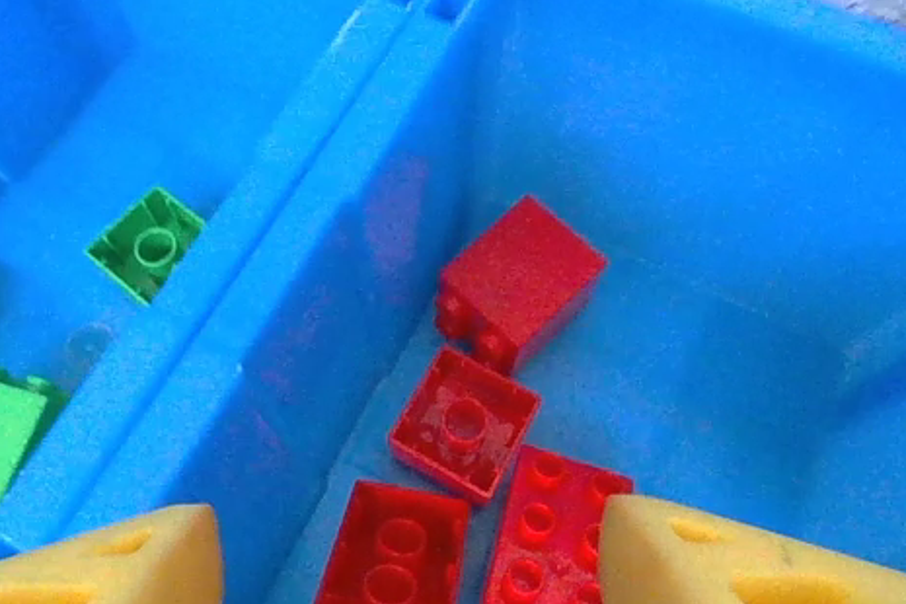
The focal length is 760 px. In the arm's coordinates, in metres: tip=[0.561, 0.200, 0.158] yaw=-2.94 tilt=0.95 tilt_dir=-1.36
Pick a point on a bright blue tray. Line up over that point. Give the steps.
Bright blue tray: at (345, 113)
Spot straight below the gripper: (414, 599)
Offset right in the image: about -0.012 m
Offset up in the image: about 0.081 m
Image right, in the arm's axes = (cos(yaw), sin(yaw)) = (cos(-2.94), sin(-2.94)) = (-0.980, -0.200)
Image up, in the arm's axes = (-sin(yaw), cos(yaw)) = (0.200, -0.980)
Move = offset right * image right + offset up * image up = -0.012 * (-0.980, -0.200) + 0.081 * (0.200, -0.980) = (0.028, -0.077) m
Target = tip + move = (0.561, 0.200) + (0.028, -0.077) = (0.589, 0.123) m
Length of the move = sqrt(0.028^2 + (-0.077)^2) = 0.082 m
Lined up before moving (within 0.02 m)? 0.082 >= 0.02, so no
